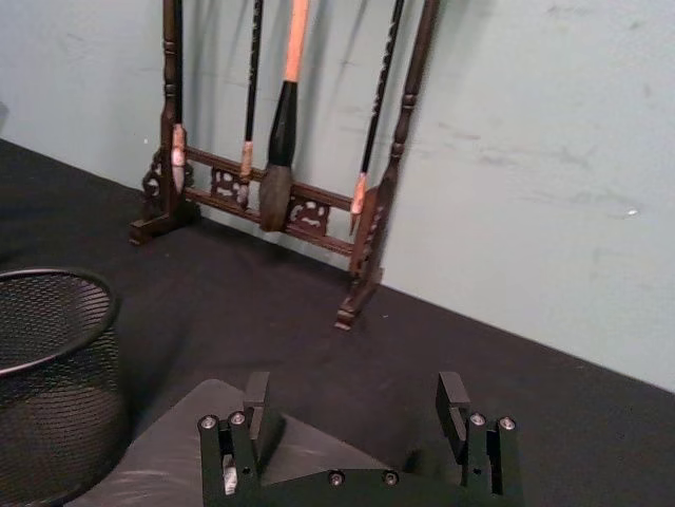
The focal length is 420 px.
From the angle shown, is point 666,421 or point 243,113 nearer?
point 666,421

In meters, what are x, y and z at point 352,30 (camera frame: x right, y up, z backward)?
(0.017, 0.208, -0.385)

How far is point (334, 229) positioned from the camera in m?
0.46

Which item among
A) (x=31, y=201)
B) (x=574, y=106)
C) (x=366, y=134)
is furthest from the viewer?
(x=31, y=201)

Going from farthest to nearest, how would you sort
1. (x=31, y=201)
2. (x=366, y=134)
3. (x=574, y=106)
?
1. (x=31, y=201)
2. (x=366, y=134)
3. (x=574, y=106)

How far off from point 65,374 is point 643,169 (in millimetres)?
412

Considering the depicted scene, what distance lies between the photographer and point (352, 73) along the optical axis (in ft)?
1.31

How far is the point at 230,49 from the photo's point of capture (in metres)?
0.45

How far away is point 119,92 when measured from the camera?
0.54m

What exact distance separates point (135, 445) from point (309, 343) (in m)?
0.15

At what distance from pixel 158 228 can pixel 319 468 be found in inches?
13.13

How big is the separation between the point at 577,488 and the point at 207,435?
26.3cm

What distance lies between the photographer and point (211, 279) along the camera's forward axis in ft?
1.38

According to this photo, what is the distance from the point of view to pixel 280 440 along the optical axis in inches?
10.46

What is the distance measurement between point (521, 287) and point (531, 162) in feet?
0.40

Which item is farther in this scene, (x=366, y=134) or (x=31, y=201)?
(x=31, y=201)

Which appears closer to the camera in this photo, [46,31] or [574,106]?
[574,106]

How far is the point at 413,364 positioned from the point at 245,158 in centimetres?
24.7

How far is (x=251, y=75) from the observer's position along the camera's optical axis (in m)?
0.37

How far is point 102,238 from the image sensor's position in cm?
45.7

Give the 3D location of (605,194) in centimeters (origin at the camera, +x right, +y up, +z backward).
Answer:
(22.7, 4.9, -34.5)

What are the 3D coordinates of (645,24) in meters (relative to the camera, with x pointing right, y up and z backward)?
(0.223, 0.164, -0.295)

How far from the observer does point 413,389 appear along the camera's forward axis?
0.33 meters
